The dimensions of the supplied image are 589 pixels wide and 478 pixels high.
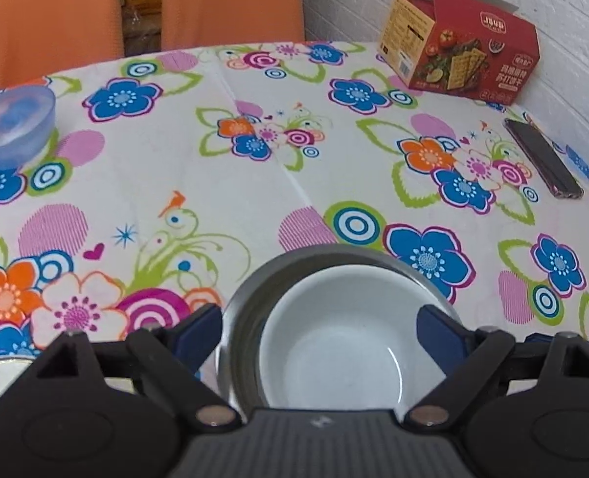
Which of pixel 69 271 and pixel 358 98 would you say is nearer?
pixel 69 271

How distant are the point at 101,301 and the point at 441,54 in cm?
48.1

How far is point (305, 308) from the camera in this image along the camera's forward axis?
8.16 inches

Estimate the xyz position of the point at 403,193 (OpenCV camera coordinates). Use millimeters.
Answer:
(102, -42, 328)

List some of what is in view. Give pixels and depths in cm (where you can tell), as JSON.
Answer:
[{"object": "white bowl", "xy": [338, 346], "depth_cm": 23.0}, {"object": "dark phone", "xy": [543, 158], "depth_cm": 42.4}, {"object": "clear blue bowl", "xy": [12, 133]}, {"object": "red cracker box", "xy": [460, 48], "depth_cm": 41.1}, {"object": "steel bowl", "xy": [245, 312], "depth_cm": 18.7}]

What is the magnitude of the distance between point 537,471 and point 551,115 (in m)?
0.64

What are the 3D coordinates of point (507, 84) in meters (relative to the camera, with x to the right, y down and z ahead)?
(0.339, -0.247, 0.474)

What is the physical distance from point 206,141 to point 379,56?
34.5 cm

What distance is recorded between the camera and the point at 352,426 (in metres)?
0.06

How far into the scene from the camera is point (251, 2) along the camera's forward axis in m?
0.76

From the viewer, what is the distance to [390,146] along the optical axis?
0.37 metres

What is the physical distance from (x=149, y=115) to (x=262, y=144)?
4.84 inches

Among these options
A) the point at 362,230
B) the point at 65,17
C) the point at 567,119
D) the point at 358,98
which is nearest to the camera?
the point at 362,230

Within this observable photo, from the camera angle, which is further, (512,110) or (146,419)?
(512,110)

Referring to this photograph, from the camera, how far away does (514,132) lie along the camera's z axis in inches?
17.71

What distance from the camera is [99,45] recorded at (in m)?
0.63

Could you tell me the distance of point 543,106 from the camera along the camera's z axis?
48.6 cm

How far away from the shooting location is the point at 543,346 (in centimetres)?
8.1
